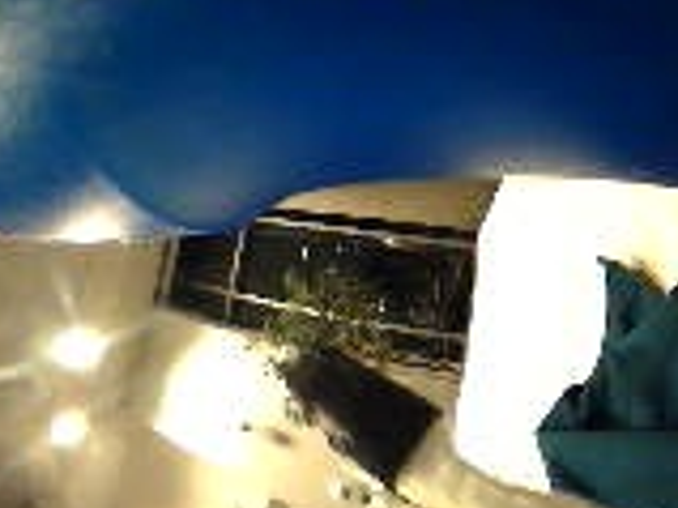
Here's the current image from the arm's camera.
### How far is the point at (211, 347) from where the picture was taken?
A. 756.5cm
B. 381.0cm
B

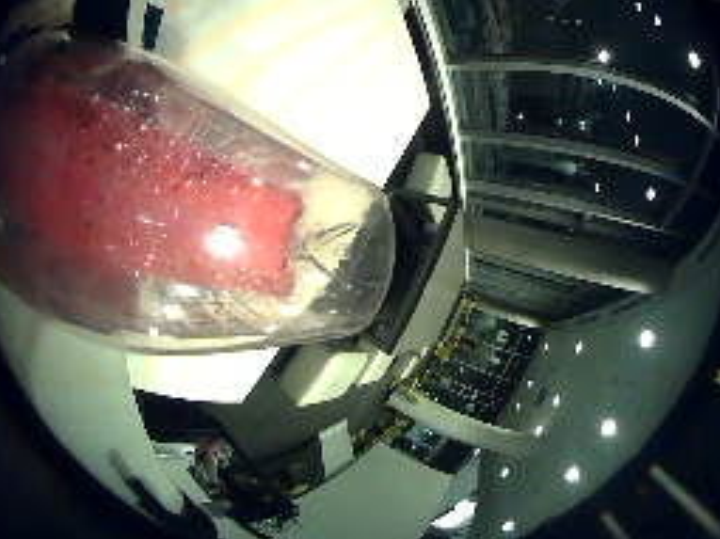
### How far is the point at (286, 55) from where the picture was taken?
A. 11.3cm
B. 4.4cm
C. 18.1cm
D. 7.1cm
C

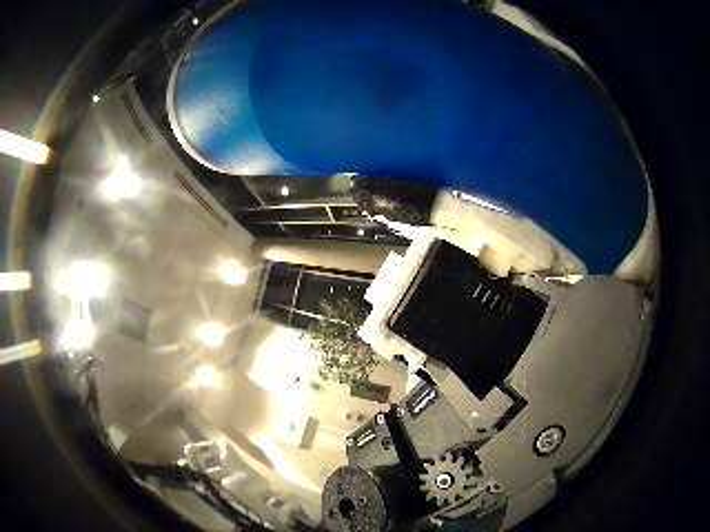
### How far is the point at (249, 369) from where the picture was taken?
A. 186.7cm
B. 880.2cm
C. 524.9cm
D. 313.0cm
D

